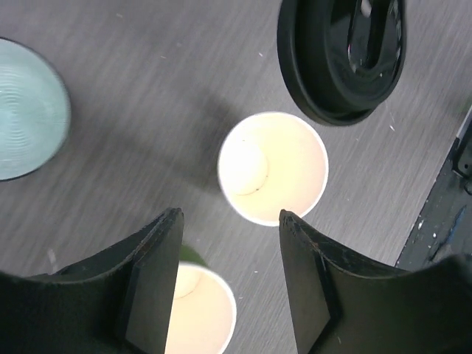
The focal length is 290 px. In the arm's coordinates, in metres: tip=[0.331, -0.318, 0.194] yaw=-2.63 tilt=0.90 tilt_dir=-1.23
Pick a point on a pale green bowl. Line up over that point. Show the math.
Pale green bowl: pixel (35, 105)
Going straight down, the gripper lands at: (199, 195)
Offset right in the picture ≈ -0.154 m
Offset up in the picture ≈ 0.088 m
Picture right, in the arm's axes = (cos(yaw), sin(yaw)) = (cos(-2.63), sin(-2.63)) = (-0.872, -0.490)
Picture up, in the arm's axes = (-sin(yaw), cos(yaw)) = (0.490, -0.872)
Move = offset right × picture right + offset up × picture up = -0.154 × (-0.872, -0.490) + 0.088 × (0.490, -0.872) = (0.177, -0.001) m
Goal = tip + move = (0.331, -0.318) + (0.177, -0.001) = (0.508, -0.319) m
Distance to move = √(0.177² + (-0.001)²) = 0.177 m
Already lined up (within 0.02 m)? 0.177 ≥ 0.02, so no
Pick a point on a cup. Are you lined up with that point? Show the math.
Cup: pixel (273, 160)
Going straight down, the gripper lands at: (199, 195)
Offset right in the picture ≈ 0.079 m
Offset up in the picture ≈ 0.038 m
Picture right, in the arm's axes = (cos(yaw), sin(yaw)) = (cos(-2.63), sin(-2.63)) = (-0.872, -0.490)
Picture up, in the arm's axes = (-sin(yaw), cos(yaw)) = (0.490, -0.872)
Move = offset right × picture right + offset up × picture up = 0.079 × (-0.872, -0.490) + 0.038 × (0.490, -0.872) = (-0.050, -0.072) m
Goal = tip + move = (0.331, -0.318) + (-0.050, -0.072) = (0.281, -0.390) m
Distance to move = √((-0.050)² + (-0.072)²) = 0.088 m
Lined up (within 0.02 m)? 0.088 ≥ 0.02, so no
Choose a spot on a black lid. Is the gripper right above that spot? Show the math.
Black lid: pixel (341, 47)
Going straight down, the gripper lands at: (199, 195)
Offset right in the picture ≈ 0.052 m
Offset up in the picture ≈ 0.082 m
Picture right, in the arm's axes = (cos(yaw), sin(yaw)) = (cos(-2.63), sin(-2.63)) = (-0.872, -0.490)
Picture up, in the arm's axes = (-sin(yaw), cos(yaw)) = (0.490, -0.872)
Move = offset right × picture right + offset up × picture up = 0.052 × (-0.872, -0.490) + 0.082 × (0.490, -0.872) = (-0.005, -0.097) m
Goal = tip + move = (0.331, -0.318) + (-0.005, -0.097) = (0.326, -0.415) m
Distance to move = √((-0.005)² + (-0.097)²) = 0.097 m
Lined up (within 0.02 m)? 0.097 ≥ 0.02, so no
